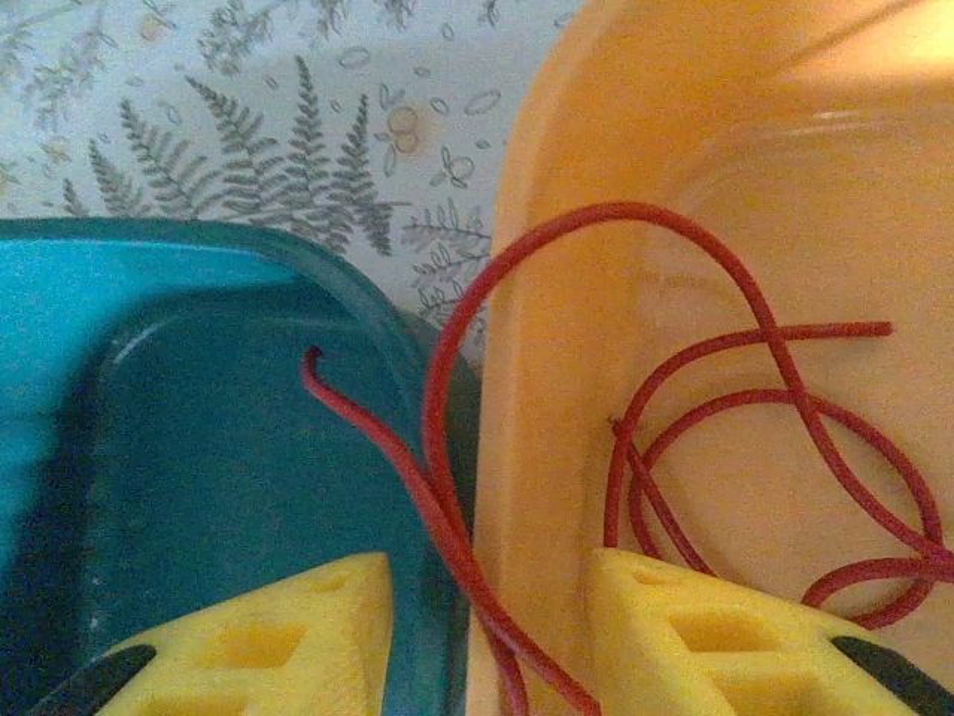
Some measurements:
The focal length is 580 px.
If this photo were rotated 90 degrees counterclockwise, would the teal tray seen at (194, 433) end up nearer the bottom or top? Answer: Bottom.
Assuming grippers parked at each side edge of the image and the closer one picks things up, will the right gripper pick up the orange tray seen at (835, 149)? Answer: Yes.
